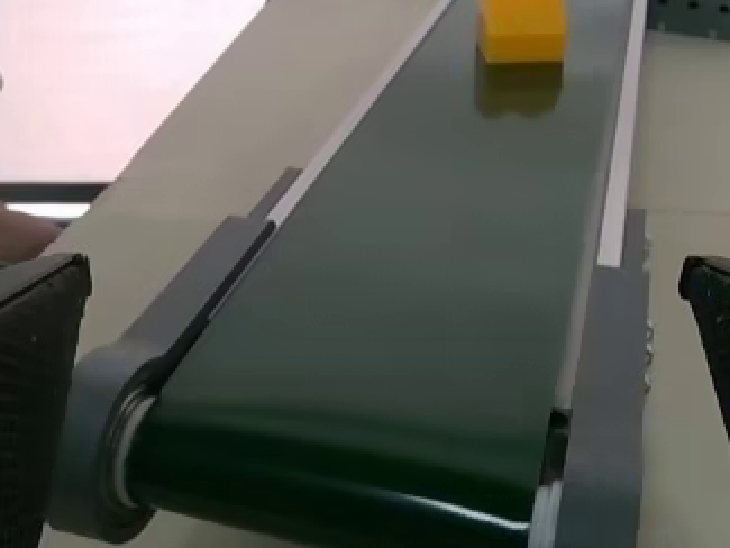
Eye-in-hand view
Tell me if pixel column 461, row 261 is farther away than the block located at column 524, row 14. True or false?

False.

What depth would a depth sensor at the camera report for pixel column 353, row 290?

213 millimeters.

Between pixel column 259, row 479 and pixel column 382, row 187, how much farther out is the latter?

90 millimeters.

